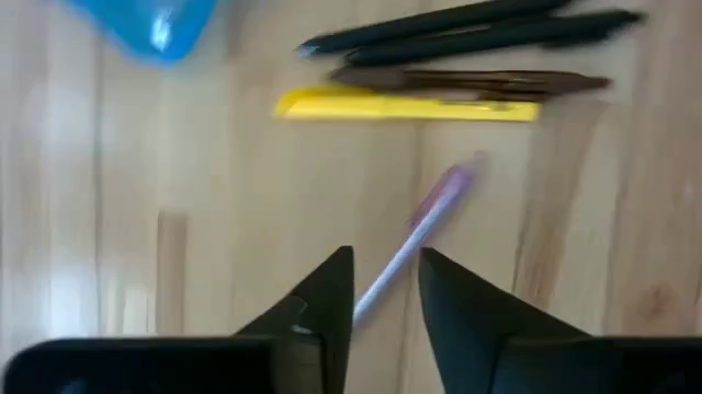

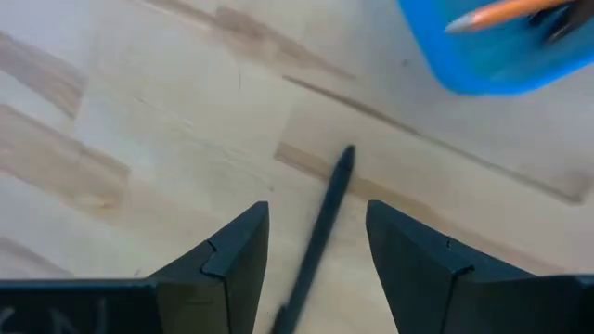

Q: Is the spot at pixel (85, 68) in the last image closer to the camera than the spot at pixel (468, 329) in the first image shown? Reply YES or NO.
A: NO
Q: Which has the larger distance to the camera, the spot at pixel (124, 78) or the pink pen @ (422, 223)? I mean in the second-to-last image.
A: the spot at pixel (124, 78)
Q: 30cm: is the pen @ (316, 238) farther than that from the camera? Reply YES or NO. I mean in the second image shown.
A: NO
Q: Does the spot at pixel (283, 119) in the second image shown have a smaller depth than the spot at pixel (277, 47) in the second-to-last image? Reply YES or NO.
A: YES
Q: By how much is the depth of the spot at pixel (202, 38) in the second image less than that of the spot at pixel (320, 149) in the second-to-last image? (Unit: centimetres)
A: 3.0cm
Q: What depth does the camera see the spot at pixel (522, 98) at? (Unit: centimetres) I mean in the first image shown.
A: roughly 18.1cm
